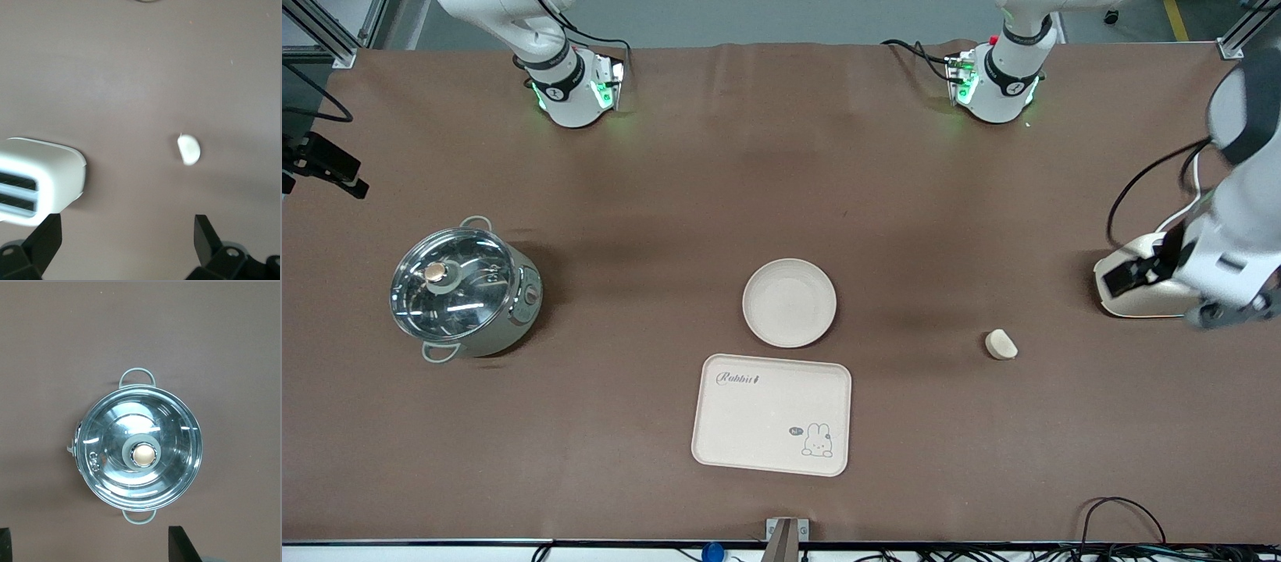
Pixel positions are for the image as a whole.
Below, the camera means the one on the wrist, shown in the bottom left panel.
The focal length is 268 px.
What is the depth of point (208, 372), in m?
0.625
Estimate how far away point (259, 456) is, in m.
0.645
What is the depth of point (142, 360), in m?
0.619
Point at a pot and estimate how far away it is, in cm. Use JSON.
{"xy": [140, 454], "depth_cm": 46.7}
